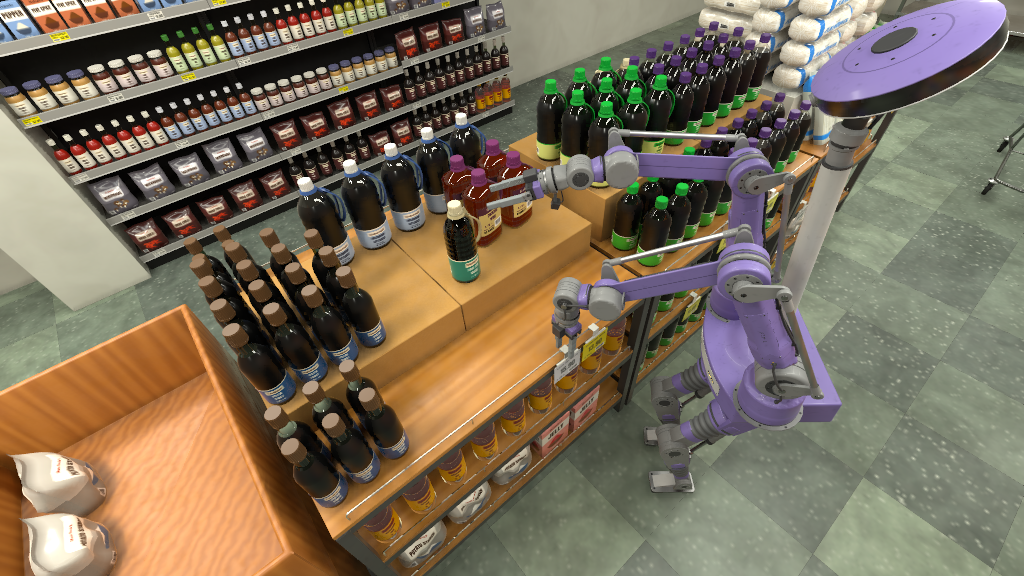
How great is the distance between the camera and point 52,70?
2518mm

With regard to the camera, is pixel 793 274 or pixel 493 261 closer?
pixel 793 274

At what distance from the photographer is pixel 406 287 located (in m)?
1.41

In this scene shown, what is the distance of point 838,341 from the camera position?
2.33 meters

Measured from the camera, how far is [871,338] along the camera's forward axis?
232.9 centimetres

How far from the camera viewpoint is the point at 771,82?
212.0 centimetres

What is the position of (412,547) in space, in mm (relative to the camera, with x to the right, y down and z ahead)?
(-332, 867, 1497)

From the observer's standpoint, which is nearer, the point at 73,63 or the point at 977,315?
the point at 977,315

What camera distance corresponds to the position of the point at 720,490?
1.85m

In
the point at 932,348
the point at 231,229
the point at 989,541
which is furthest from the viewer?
the point at 231,229

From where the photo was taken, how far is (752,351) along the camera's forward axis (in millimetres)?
1058

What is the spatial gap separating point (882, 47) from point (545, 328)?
1.00 metres

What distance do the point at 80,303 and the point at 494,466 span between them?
295.8 centimetres

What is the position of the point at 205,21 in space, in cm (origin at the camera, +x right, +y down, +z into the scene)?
(-191.8, -166.8, 280.5)

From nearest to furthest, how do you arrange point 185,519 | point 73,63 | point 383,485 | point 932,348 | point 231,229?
point 383,485
point 185,519
point 932,348
point 73,63
point 231,229

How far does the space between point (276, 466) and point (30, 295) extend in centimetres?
291.9

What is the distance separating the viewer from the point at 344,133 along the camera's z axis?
332.4cm

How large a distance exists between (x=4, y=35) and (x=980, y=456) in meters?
4.72

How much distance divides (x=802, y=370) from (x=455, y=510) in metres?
1.18

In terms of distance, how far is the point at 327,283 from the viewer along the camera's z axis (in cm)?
119.1

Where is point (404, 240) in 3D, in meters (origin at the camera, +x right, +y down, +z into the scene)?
(-0.376, -0.166, 1.569)

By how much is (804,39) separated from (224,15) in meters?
3.31

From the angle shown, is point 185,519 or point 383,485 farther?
point 185,519
